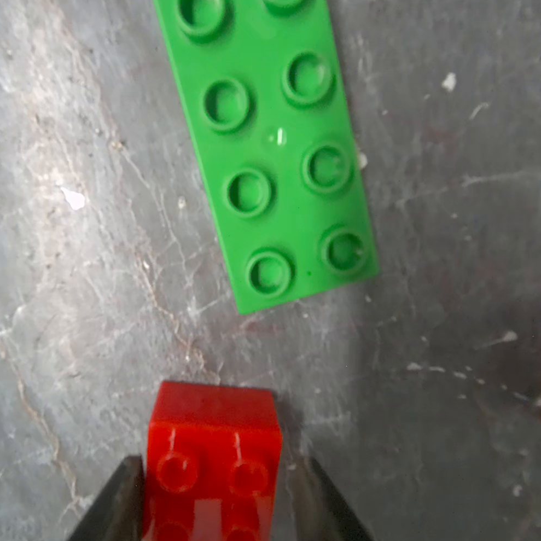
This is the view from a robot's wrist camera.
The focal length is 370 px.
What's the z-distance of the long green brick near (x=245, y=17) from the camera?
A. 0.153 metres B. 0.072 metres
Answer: B
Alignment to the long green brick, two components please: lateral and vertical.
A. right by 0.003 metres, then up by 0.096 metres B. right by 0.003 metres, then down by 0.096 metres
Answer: A
